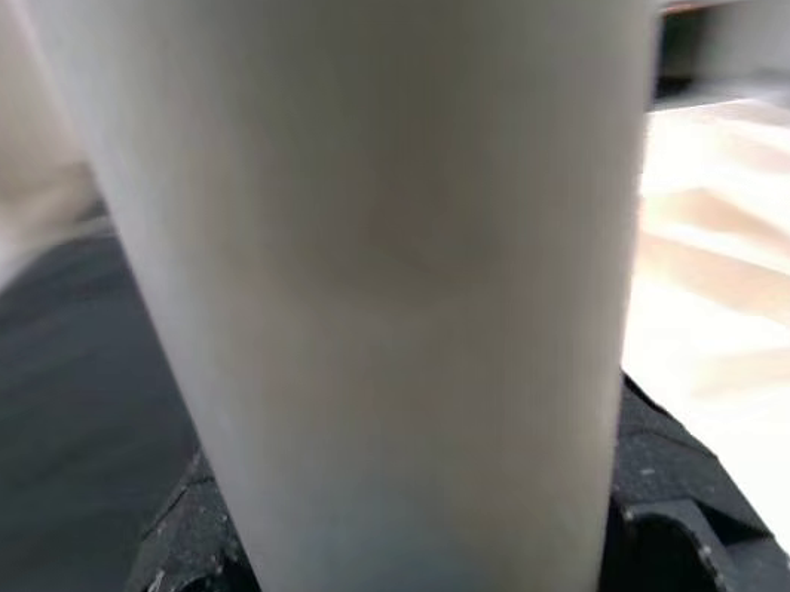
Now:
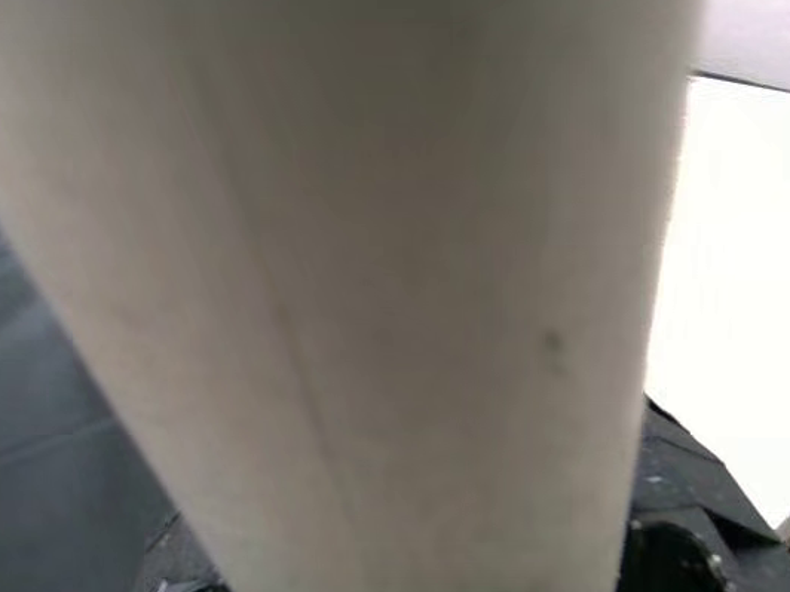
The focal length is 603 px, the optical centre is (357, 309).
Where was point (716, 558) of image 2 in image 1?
moved
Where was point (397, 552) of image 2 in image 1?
out of view
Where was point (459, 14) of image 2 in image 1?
out of view
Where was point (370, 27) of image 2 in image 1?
out of view
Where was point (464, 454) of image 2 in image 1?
out of view
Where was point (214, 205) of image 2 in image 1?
out of view
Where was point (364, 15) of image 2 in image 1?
out of view
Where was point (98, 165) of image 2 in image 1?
out of view
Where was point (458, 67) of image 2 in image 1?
out of view
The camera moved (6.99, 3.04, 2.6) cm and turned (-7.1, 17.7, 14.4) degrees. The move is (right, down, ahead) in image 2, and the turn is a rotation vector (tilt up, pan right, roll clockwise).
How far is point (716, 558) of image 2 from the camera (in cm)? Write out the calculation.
Same point in image 1: it moved, so can't triangulate
Depth ≈ 5.8 cm
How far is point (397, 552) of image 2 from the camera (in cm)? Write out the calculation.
Same point in image 1: out of view, so can't triangulate
Depth ≈ 6.0 cm
